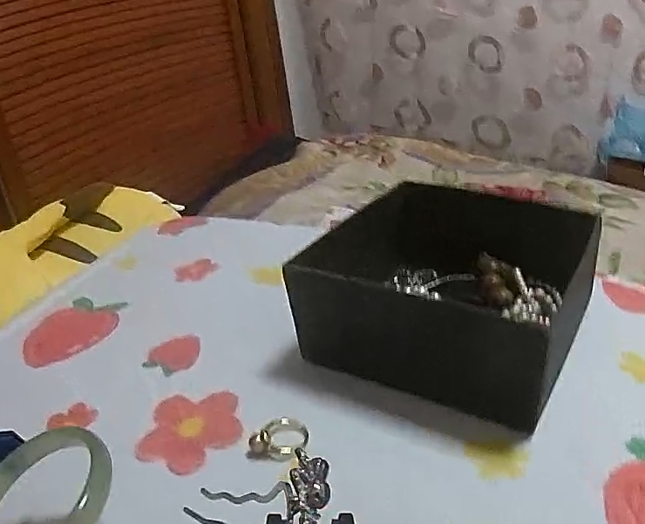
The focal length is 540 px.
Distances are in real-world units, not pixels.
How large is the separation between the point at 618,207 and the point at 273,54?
157.4 cm

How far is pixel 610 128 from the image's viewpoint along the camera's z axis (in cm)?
180.5

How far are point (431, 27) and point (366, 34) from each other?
0.935ft

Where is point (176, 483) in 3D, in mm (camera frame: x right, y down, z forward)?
(-65, 95, 215)

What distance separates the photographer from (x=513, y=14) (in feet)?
5.895

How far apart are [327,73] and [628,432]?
230.7cm

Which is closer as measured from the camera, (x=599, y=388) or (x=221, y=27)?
(x=599, y=388)

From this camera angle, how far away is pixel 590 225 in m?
0.276

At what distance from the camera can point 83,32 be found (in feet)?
3.026

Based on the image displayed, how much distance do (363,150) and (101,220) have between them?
855 millimetres

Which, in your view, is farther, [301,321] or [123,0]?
[123,0]

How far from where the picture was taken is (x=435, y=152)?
1423 mm

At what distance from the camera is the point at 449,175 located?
4.384ft

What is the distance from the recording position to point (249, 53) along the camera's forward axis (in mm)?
1344

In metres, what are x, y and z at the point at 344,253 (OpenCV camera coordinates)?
(0.012, -0.005, 0.298)

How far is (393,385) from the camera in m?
0.250

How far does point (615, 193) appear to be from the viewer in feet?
3.838

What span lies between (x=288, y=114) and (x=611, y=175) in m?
1.373

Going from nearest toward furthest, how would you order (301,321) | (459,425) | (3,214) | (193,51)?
(459,425), (301,321), (3,214), (193,51)

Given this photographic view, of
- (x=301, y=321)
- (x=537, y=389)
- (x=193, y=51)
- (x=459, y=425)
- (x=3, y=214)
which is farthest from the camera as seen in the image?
(x=193, y=51)

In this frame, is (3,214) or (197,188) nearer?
(3,214)

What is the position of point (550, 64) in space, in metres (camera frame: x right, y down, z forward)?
(0.839, -0.792, 1.818)

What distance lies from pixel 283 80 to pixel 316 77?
6.20 inches
